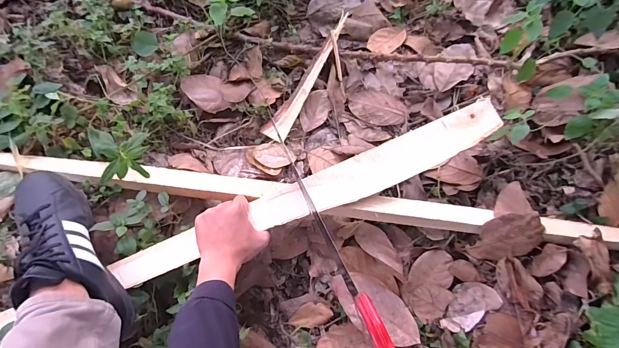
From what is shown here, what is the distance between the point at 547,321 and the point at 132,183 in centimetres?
70.0

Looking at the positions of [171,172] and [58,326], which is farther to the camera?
[171,172]

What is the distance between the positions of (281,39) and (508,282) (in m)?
0.641

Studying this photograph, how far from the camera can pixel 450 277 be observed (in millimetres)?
572

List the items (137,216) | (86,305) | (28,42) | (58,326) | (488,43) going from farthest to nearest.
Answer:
(488,43) > (28,42) > (137,216) > (86,305) > (58,326)

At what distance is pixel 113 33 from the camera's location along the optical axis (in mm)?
670

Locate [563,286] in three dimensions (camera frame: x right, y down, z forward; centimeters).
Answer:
(41.0, 18.3, 56.5)

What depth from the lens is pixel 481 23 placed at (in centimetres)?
76.8

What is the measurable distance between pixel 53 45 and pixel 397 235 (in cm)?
74.6

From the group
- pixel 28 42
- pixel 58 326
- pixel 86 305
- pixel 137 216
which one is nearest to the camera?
pixel 58 326

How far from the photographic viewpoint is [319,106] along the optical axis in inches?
27.49

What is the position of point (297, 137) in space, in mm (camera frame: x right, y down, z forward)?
(-26, -74, 689)

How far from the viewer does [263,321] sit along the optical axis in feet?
1.907

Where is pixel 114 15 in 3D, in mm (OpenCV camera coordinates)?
(-395, -320, 683)

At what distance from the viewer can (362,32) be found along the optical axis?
75.6 centimetres

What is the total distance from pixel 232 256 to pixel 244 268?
0.397 feet

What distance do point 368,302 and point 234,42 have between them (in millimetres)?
578

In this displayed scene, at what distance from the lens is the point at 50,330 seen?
0.343 m

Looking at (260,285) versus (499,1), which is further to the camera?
(499,1)

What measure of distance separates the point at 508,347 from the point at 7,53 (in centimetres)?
102.5

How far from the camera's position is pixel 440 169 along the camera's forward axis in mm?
659

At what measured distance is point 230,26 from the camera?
711mm

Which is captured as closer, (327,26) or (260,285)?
(260,285)
